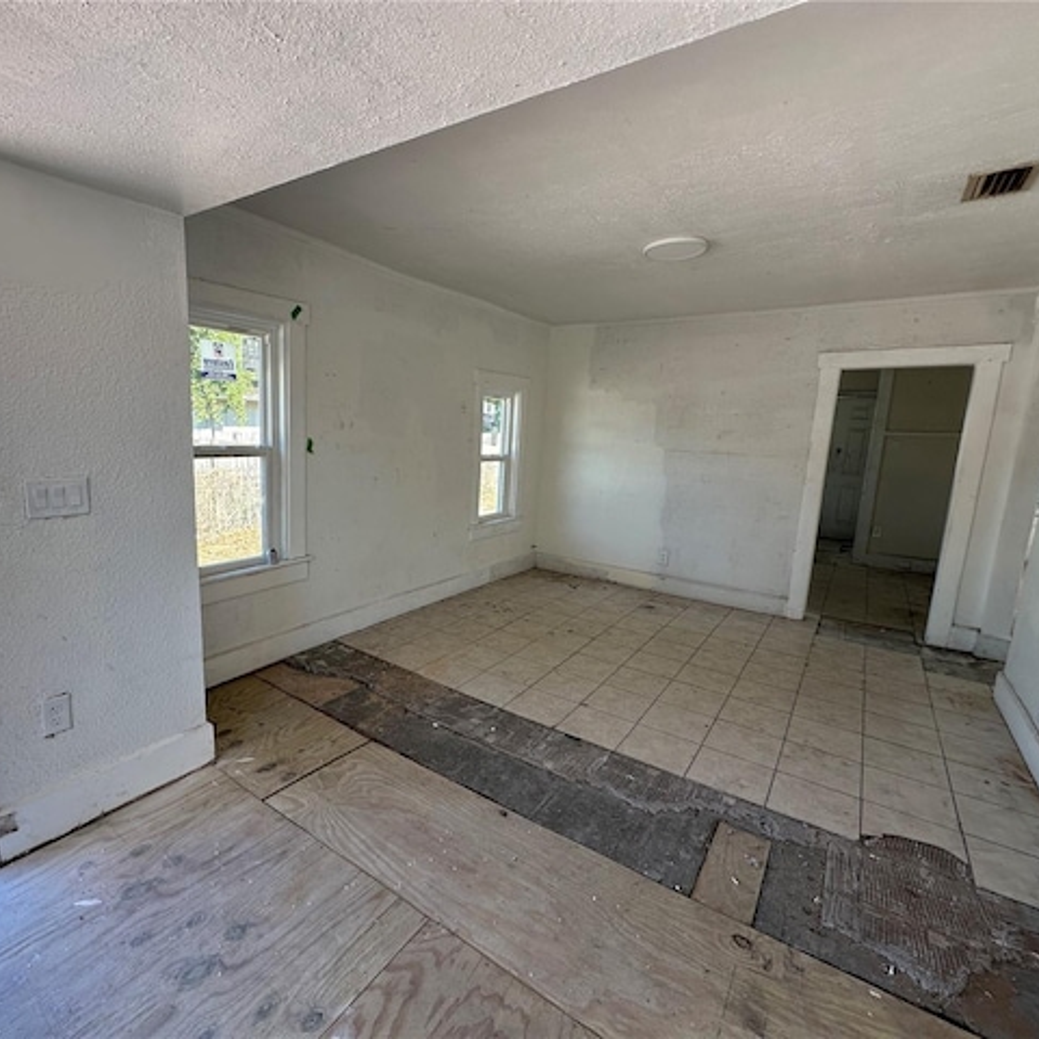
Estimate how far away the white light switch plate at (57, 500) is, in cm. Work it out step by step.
Edge pixels: (24, 500), (90, 496)
Actual size ≈ 21.5 cm
Apparent size = sqrt((90 - 24)^2 + (500 - 496)^2) = 66 px
Focal length ≈ 550 px
Depth = focal length * actual size / apparent size = 550 * 21.5 / 66 = 179.2 cm
